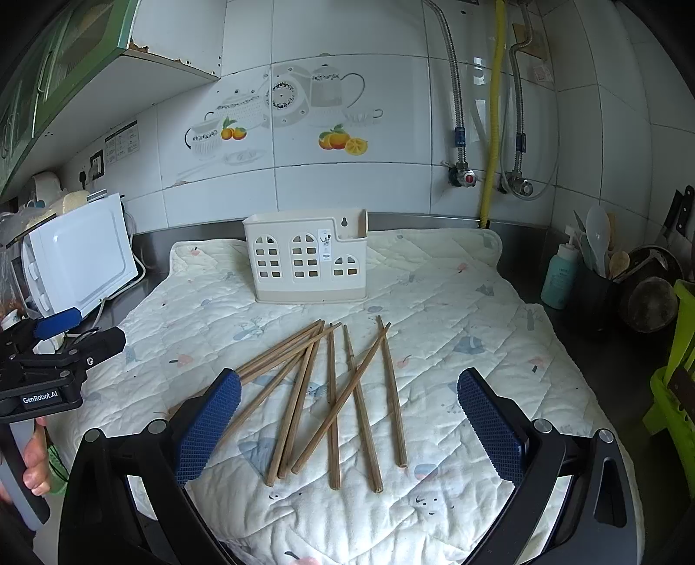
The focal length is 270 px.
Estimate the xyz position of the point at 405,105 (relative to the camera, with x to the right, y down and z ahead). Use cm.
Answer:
(12.0, -38.4, 43.0)

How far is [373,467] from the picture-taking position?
0.189 m

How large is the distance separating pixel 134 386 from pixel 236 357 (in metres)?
0.158

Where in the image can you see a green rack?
(660,395)

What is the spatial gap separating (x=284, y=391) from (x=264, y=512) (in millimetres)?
139

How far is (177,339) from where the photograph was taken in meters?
0.353

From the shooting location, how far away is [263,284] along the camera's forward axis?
0.435 meters

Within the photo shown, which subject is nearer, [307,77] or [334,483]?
[334,483]

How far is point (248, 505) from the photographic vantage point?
15.7cm

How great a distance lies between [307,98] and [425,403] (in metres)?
0.572

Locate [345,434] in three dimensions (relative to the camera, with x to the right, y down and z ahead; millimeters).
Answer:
(-1, 130, 228)

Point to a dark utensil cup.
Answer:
(602, 287)

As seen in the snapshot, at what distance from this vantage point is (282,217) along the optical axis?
43.6cm

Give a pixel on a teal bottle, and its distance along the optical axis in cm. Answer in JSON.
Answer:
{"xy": [560, 276], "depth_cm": 38.2}

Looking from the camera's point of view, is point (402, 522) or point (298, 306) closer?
point (402, 522)

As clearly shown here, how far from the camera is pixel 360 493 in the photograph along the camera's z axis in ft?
0.563

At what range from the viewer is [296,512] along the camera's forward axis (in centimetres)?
15.6

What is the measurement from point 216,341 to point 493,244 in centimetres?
56.1

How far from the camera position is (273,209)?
1.840 ft

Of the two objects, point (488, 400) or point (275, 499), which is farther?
point (275, 499)
